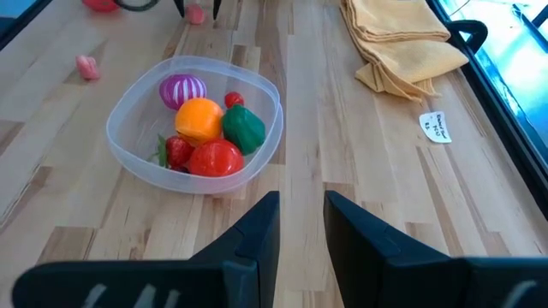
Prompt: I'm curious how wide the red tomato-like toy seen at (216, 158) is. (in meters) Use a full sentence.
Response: The width of the red tomato-like toy seen at (216, 158) is 0.052 meters.

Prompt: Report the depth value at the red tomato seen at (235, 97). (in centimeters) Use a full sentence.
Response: The red tomato seen at (235, 97) sits 34.2 centimeters from the camera.

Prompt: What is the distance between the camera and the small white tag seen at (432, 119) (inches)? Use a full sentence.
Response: The z-distance from the camera to the small white tag seen at (432, 119) is 16.1 inches.

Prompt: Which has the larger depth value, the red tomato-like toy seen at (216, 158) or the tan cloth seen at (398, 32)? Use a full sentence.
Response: Comparing the tan cloth seen at (398, 32) and the red tomato-like toy seen at (216, 158), the more distant object is the tan cloth.

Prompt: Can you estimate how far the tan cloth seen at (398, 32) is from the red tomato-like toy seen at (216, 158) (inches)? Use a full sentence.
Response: The Euclidean distance from the red tomato-like toy seen at (216, 158) to the tan cloth seen at (398, 32) measures 17.1 inches.

